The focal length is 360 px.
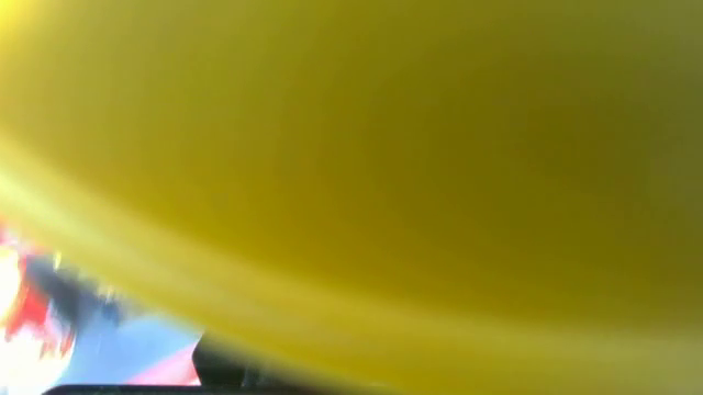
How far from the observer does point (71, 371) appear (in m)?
0.322

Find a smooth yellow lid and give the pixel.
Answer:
(385, 164)

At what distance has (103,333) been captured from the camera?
34.6cm

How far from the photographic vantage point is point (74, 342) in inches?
13.31
